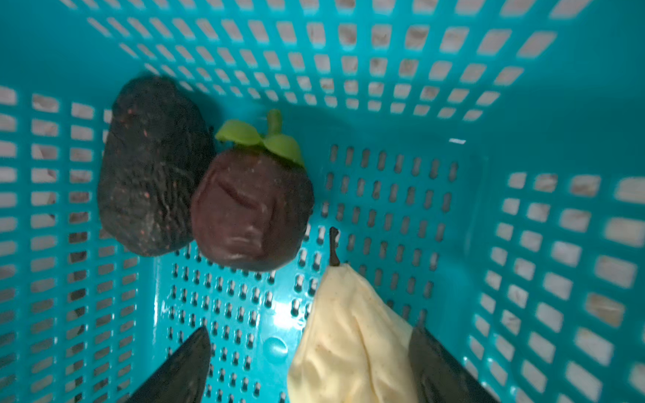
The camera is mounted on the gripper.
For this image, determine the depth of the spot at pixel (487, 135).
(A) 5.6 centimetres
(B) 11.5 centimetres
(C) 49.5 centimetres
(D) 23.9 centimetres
B
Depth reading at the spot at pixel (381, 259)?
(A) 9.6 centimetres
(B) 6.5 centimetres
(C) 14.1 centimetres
C
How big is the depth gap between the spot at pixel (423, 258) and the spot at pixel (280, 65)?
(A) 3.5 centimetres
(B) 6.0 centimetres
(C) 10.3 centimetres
A
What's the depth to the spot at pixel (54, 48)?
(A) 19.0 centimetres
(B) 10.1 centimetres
B
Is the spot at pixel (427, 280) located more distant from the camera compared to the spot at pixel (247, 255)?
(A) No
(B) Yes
B
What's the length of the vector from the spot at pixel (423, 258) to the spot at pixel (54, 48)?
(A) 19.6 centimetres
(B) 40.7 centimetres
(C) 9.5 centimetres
A
